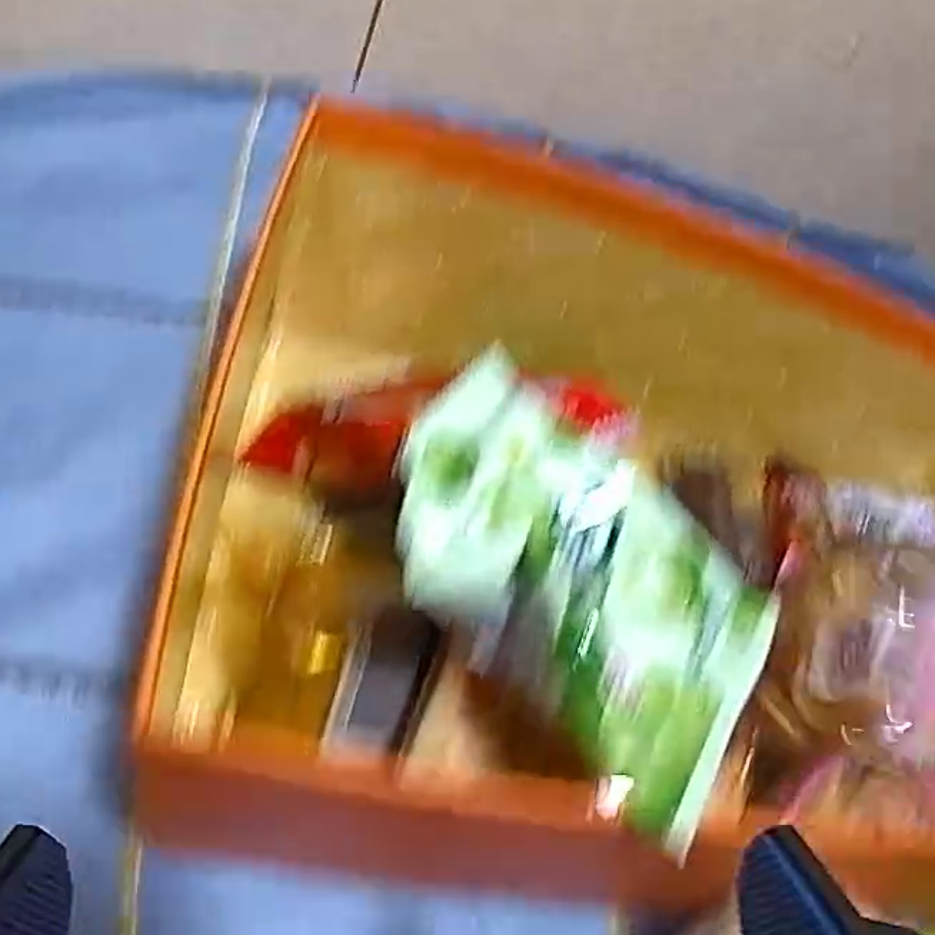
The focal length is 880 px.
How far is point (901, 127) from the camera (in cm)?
37.2
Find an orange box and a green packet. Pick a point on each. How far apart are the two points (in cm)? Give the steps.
Orange box: pixel (415, 242), depth ~ 29.6 cm
Green packet: pixel (591, 591), depth ~ 18.9 cm
Difference across the image ~ 13.0 cm
Depth difference = 29.6 - 18.9 = 10.7 cm
Total distance = sqrt(difference across the image**2 + depth difference**2) = sqrt(13.0**2 + 10.7**2) = 16.8 cm
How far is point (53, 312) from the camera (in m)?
0.317
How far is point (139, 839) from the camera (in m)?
0.242
